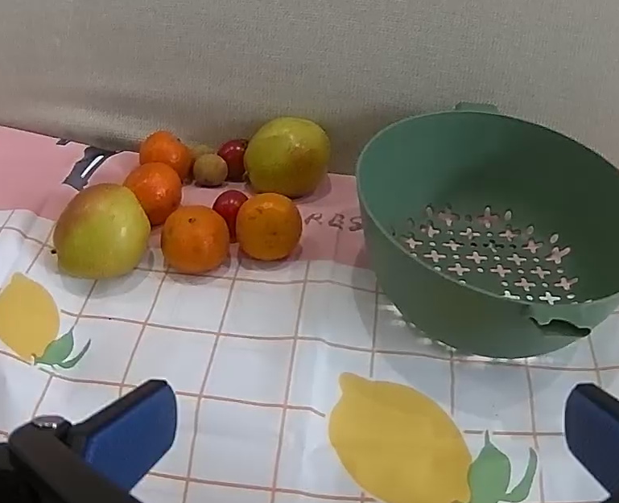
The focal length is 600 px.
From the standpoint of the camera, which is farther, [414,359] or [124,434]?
[414,359]

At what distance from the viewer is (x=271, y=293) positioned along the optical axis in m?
0.395

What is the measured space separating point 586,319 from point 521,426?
0.079m

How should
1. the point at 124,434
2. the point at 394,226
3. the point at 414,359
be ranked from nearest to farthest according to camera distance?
the point at 124,434
the point at 414,359
the point at 394,226

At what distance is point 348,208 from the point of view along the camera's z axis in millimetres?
465

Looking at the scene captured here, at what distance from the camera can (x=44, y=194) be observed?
1.431 feet

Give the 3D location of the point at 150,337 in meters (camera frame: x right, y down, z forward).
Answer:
(-0.099, 0.053, 0.365)

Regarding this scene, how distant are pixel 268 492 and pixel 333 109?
304 mm

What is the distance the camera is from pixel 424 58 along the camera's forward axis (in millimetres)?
454

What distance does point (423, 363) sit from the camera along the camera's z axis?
35.8 centimetres

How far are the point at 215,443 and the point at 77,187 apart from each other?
0.237 m

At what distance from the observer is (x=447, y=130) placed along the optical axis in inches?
16.61

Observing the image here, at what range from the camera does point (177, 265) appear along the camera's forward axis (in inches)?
15.58

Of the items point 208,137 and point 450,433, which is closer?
point 450,433

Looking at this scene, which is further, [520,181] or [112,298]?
[520,181]

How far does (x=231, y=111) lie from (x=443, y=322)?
0.264 m

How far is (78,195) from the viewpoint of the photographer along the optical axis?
1.259 feet

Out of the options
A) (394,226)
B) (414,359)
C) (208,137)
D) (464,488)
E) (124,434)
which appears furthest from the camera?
(208,137)

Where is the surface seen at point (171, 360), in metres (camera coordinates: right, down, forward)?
(-0.084, 0.065, 0.354)

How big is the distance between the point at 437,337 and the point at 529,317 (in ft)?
0.234

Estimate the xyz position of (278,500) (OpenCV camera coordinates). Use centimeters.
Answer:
(-1.8, 12.9, 29.6)

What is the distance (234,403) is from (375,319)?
105mm

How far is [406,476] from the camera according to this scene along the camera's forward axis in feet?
1.006
